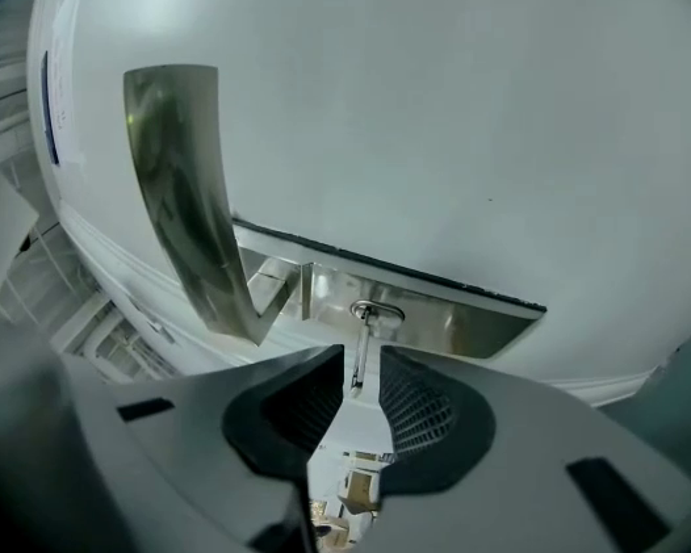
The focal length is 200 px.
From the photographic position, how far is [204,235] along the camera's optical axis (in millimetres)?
68

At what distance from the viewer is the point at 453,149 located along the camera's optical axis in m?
0.07

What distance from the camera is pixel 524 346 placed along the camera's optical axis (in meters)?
0.14

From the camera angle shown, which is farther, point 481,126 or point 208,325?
point 208,325

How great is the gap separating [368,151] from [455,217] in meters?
0.06

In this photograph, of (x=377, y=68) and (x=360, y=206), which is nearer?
(x=377, y=68)

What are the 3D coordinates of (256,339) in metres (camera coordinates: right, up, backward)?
(-0.056, -0.040, -0.120)

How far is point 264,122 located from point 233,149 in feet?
0.09

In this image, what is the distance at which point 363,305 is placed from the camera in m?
0.14

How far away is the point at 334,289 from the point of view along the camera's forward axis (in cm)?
13.8

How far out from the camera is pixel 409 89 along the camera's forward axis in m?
0.06

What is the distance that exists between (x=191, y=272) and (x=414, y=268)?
11.3 cm

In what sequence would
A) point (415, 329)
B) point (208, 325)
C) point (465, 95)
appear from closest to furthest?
point (465, 95), point (208, 325), point (415, 329)

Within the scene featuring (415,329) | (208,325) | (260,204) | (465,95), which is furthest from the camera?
(415,329)

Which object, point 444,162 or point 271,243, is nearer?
point 444,162

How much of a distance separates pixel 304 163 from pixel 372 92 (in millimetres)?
48

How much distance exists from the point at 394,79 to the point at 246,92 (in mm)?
75

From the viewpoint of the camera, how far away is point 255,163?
3.81 inches

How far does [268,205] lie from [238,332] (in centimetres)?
7.7

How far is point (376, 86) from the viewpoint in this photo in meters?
0.06

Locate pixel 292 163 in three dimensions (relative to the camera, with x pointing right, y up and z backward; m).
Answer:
(-0.029, 0.058, -0.092)

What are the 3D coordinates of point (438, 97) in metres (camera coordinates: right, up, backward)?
(0.038, 0.074, -0.057)

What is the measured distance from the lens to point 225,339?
245mm
